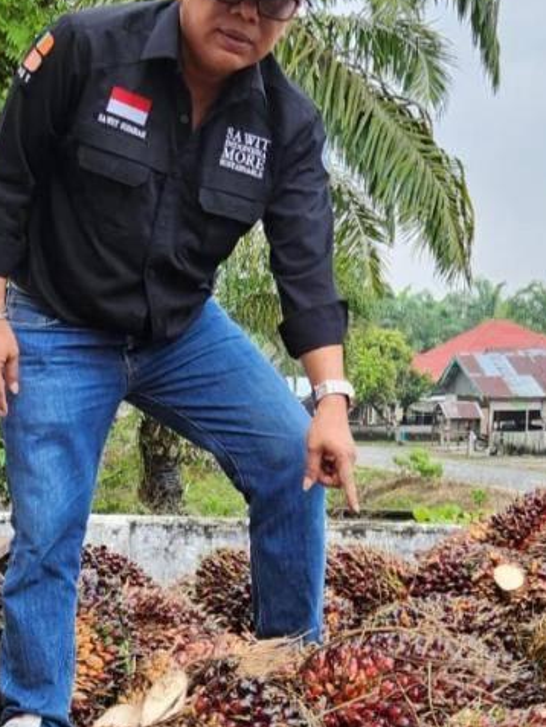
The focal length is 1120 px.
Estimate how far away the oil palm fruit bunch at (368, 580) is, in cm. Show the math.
Edge pixels: (325, 580), (411, 580)
True size ≈ 23.1 cm
Size in the image = 411 − 325 = 86 px
Depth = focal length × true size ÷ size in the image = 1120 × 23.1 ÷ 86 = 300.8 cm
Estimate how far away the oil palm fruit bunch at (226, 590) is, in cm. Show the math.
Edge pixels: (231, 548), (231, 631)
True size ≈ 22.7 cm
Size in the image = 631 − 548 = 83 px
Depth = focal length × true size ÷ size in the image = 1120 × 22.7 ÷ 83 = 306.3 cm
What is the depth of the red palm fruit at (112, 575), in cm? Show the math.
Edge pixels: (79, 584), (154, 584)
True size ≈ 18.9 cm
Size in the image = 154 − 79 = 75 px
Depth = focal length × true size ÷ size in the image = 1120 × 18.9 ÷ 75 = 282.2 cm
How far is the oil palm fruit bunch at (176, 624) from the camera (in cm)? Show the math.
Edge pixels: (130, 630), (215, 630)
True size ≈ 19.8 cm
Size in the image = 215 − 130 = 85 px
Depth = focal length × true size ÷ size in the image = 1120 × 19.8 ÷ 85 = 260.9 cm
